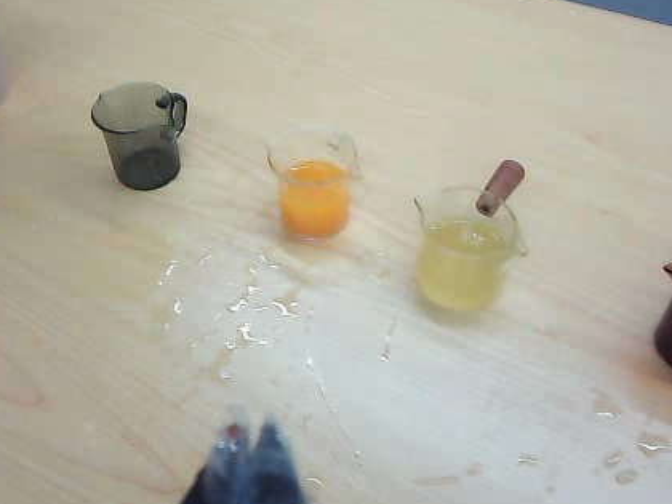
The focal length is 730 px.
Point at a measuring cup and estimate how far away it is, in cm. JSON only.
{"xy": [468, 245], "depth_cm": 46.2}
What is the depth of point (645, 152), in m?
0.571
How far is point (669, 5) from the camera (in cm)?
143.9
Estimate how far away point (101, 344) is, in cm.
45.3
